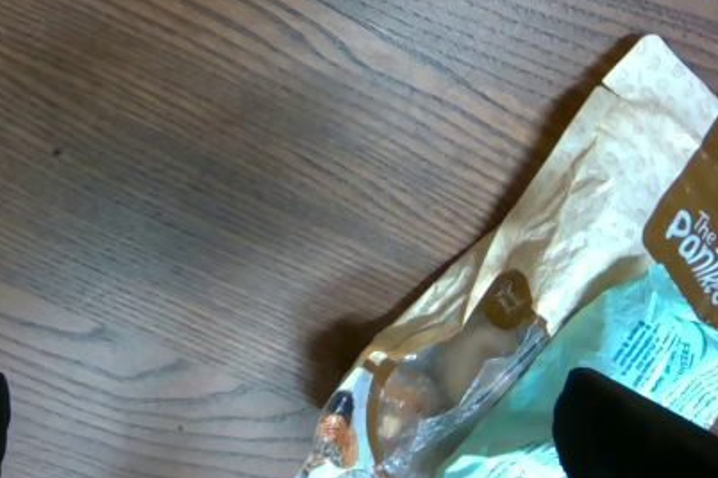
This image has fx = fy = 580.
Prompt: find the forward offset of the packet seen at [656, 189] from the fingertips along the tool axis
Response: Roughly 12.6 cm ahead of the tips.

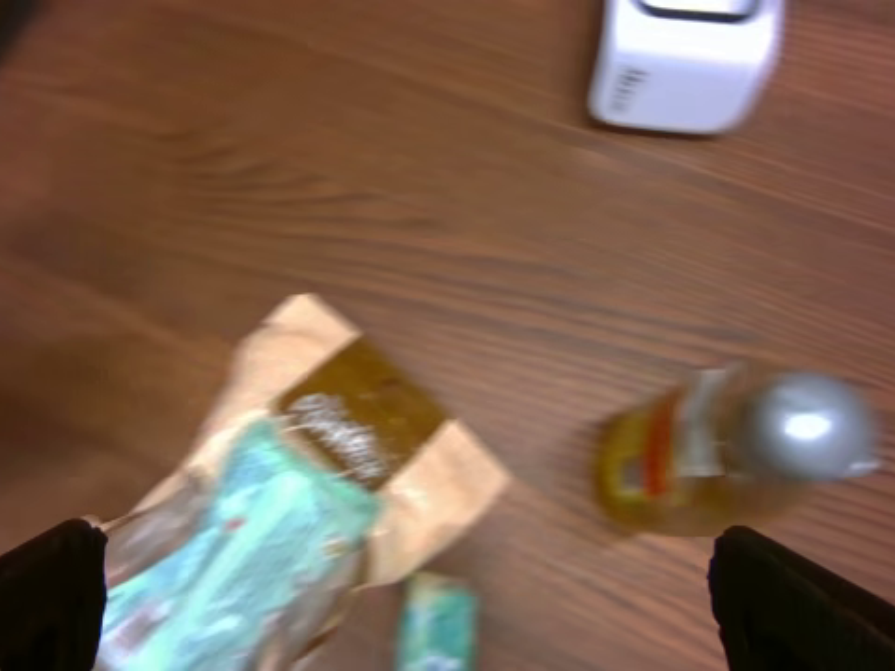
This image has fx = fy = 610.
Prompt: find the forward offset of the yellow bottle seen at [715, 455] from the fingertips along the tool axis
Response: Roughly 8.3 cm ahead of the tips.

